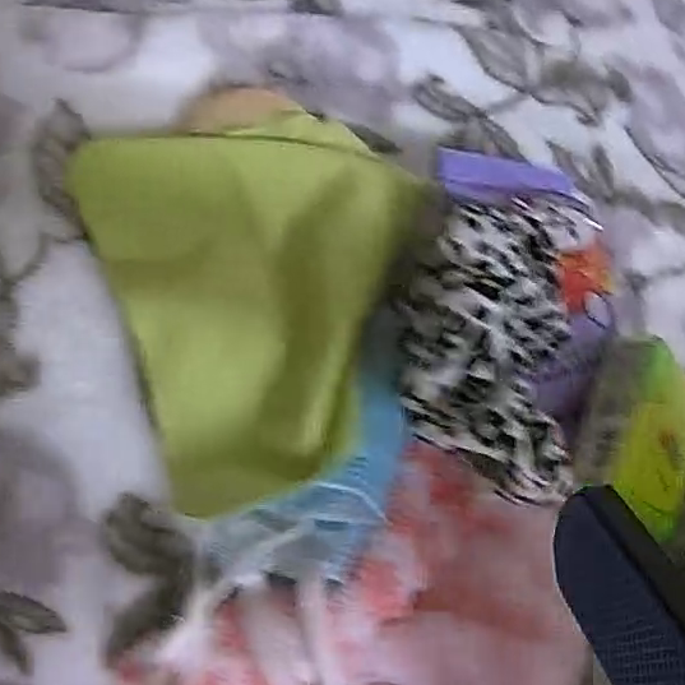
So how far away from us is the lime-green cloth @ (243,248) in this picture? Looks like 23.3 centimeters.
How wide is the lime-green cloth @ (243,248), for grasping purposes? I'd estimate 8.1 centimeters.
